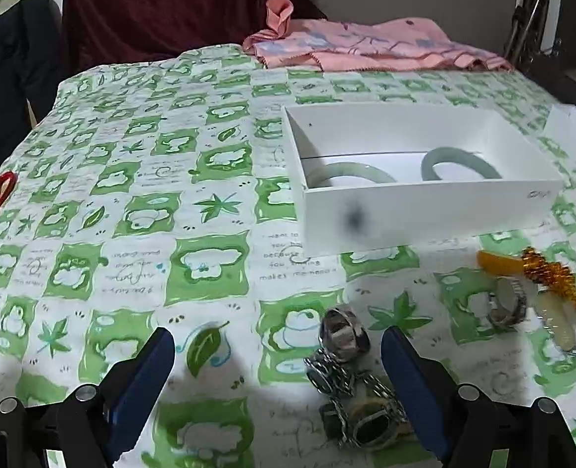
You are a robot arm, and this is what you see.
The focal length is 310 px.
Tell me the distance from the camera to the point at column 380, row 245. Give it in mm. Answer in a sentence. Its depth is about 162 mm.
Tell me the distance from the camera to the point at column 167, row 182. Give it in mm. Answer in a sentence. Its depth is about 214 mm.
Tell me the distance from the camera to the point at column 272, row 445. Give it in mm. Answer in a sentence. Its depth is about 98 mm.
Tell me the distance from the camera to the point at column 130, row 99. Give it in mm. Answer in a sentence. Its depth is about 354 mm.
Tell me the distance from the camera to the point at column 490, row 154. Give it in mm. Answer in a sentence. Its depth is about 219 mm.
